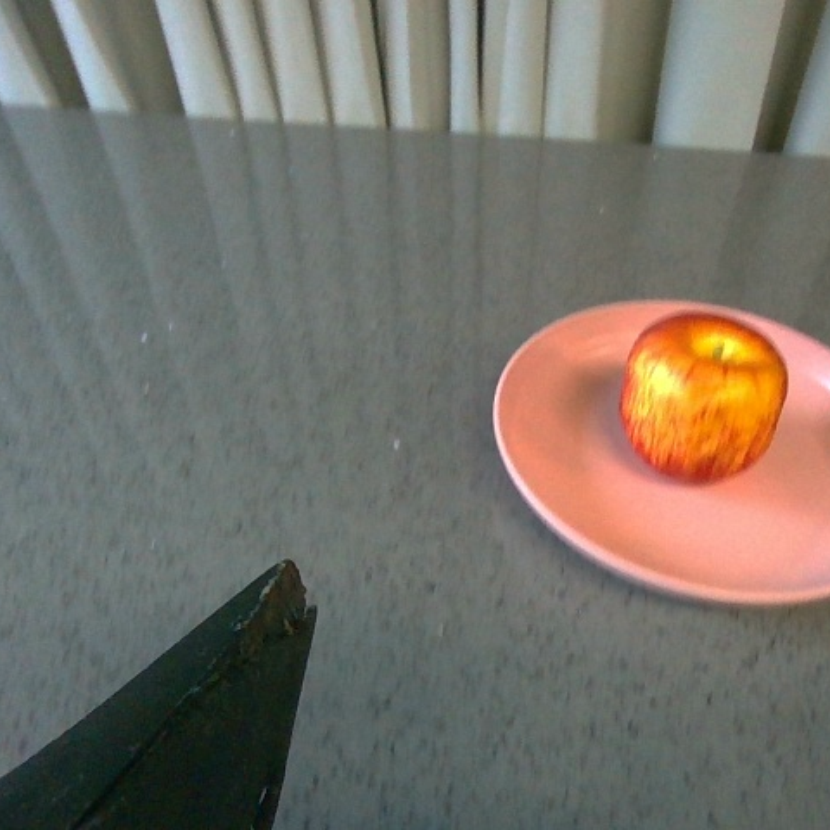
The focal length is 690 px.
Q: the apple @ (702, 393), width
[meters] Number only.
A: 0.07
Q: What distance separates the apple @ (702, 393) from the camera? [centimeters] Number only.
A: 27
